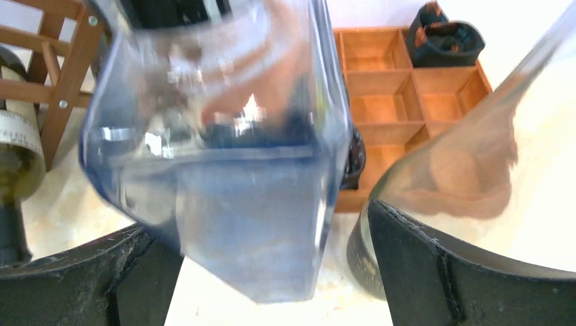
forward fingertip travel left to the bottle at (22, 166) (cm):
10
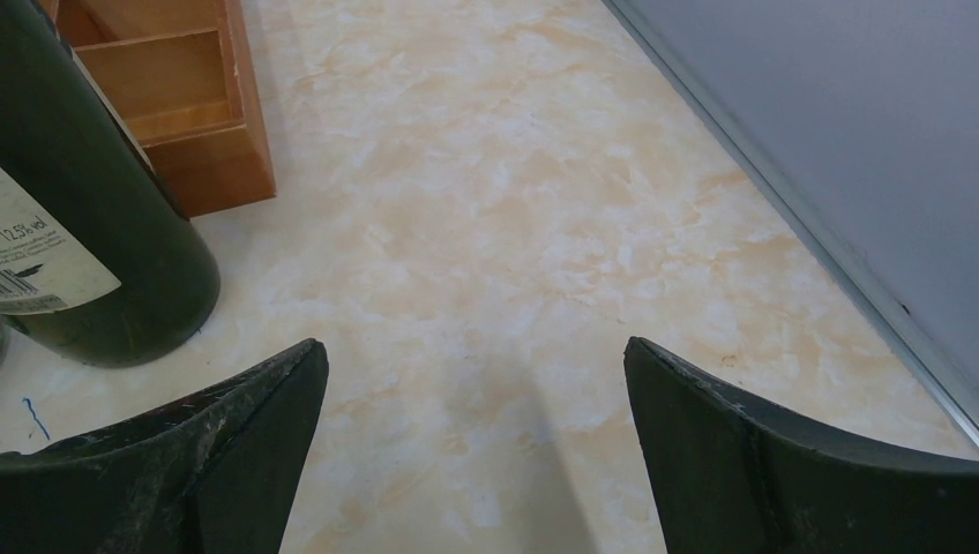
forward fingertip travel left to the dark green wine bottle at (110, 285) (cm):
3
